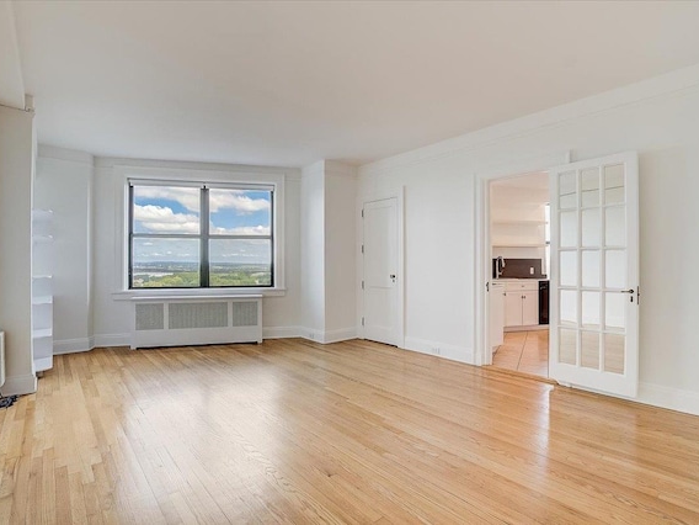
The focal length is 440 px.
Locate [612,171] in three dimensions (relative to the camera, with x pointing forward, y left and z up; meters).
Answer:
(3.76, -2.23, 0.77)

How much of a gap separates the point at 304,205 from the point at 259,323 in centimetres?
196

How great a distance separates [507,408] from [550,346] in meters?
1.02

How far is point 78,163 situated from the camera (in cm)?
572

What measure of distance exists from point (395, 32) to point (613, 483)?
9.48 ft

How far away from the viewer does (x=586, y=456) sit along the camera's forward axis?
264 centimetres

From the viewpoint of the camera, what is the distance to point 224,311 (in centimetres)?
631

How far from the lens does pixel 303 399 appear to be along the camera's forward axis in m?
3.71

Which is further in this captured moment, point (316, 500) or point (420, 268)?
point (420, 268)

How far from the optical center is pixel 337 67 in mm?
3296

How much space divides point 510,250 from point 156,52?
277 inches

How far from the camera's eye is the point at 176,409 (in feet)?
11.3

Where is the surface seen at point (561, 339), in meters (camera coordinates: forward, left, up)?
(4.08, -1.96, -0.71)

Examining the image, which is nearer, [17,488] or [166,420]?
[17,488]

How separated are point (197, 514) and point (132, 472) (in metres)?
0.64

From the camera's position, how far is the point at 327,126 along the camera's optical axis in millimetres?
4731

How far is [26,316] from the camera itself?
3820 millimetres

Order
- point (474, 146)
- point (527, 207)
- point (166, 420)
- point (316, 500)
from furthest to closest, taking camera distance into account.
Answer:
point (527, 207)
point (474, 146)
point (166, 420)
point (316, 500)

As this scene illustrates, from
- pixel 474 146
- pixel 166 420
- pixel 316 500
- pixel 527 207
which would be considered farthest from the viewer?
pixel 527 207

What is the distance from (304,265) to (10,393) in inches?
158

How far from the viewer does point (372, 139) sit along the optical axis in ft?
17.3

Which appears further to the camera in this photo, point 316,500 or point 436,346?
point 436,346

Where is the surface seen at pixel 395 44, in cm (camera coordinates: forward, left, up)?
(297, -31, 147)
